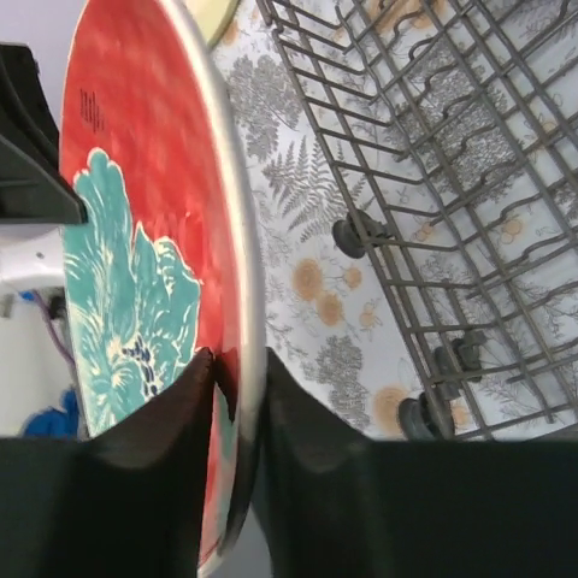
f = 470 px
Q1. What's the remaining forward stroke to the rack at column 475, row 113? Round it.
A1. Roughly 22 cm ahead of the tips.

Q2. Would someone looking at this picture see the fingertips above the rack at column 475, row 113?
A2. No.

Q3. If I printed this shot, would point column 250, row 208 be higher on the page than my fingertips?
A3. Yes.

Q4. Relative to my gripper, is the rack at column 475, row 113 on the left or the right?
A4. Right, as far as I can tell.

